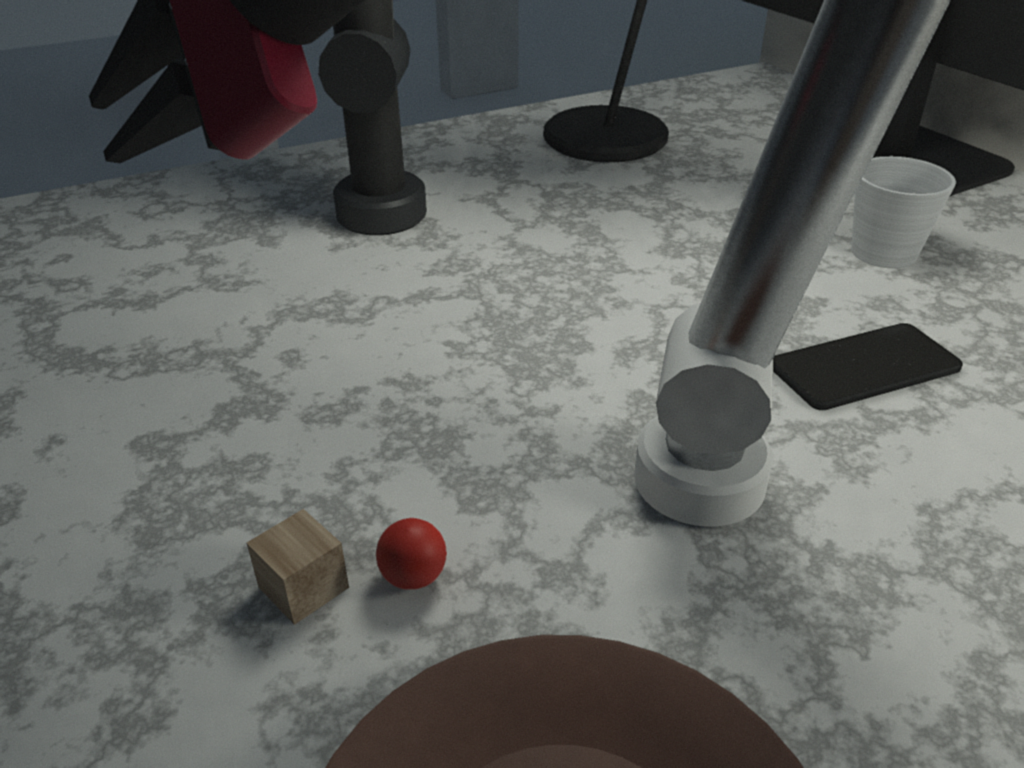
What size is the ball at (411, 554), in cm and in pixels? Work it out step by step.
Physical size ≈ 4.0 cm
Edges: (411, 518), (411, 589)
Size in the image = 589 - 518 = 71 px
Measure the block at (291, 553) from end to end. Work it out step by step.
Physical size ≈ 5.4 cm
Edges: (273, 526), (325, 603)
Size in the image = sqrt((325 - 273)^2 + (603 - 526)^2) = 93 px
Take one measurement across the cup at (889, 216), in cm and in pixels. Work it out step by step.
Physical size ≈ 10.9 cm
Edges: (867, 263), (918, 160)
Size in the image = sqrt((918 - 867)^2 + (263 - 160)^2) = 115 px
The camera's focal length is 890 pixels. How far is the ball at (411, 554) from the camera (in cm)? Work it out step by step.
Distance from the camera = focal length * physical size / size in the image = 890 * 4.0 / 71 = 50.1 cm
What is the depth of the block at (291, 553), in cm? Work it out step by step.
Distance from the camera = focal length * physical size / size in the image = 890 * 5.4 / 93 = 51.7 cm
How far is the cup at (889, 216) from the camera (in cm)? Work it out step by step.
Distance from the camera = focal length * physical size / size in the image = 890 * 10.9 / 115 = 84.4 cm
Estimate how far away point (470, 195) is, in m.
0.968
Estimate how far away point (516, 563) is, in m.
0.546
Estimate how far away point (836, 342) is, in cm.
72.2
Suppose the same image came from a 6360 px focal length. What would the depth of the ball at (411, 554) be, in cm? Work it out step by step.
Distance from the camera = focal length * physical size / size in the image = 6360 * 4.0 / 71 = 358.3 cm
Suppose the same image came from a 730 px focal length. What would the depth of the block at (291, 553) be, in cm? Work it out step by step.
Distance from the camera = focal length * physical size / size in the image = 730 * 5.4 / 93 = 42.4 cm
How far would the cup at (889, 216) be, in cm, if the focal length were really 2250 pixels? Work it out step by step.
Distance from the camera = focal length * physical size / size in the image = 2250 * 10.9 / 115 = 213.3 cm
